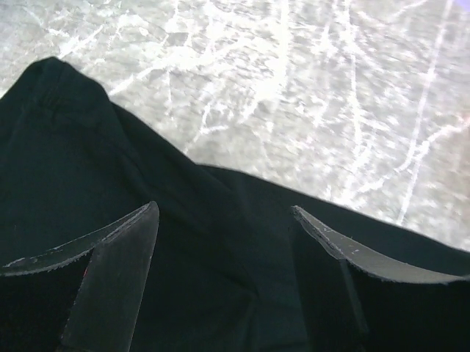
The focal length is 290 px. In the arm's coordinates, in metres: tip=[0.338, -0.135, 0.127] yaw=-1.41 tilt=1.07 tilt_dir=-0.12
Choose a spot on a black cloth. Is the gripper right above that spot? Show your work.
Black cloth: pixel (82, 163)
Where the gripper would land: (170, 211)
Error right in the picture ~ -0.067 m
Error up in the picture ~ 0.034 m
Picture right, in the arm's axes = (cos(yaw), sin(yaw)) = (cos(-1.41), sin(-1.41)) = (0.160, -0.987)
Picture up, in the arm's axes = (-sin(yaw), cos(yaw)) = (0.987, 0.160)
Move = error right * picture right + error up * picture up = -0.067 * (0.160, -0.987) + 0.034 * (0.987, 0.160) = (0.023, 0.072) m
Goal = tip + move = (0.338, -0.135) + (0.023, 0.072) = (0.361, -0.063) m
Distance to move = sqrt(0.023**2 + 0.072**2) = 0.076 m
Lined up (within 0.02 m)? 0.076 >= 0.02, so no
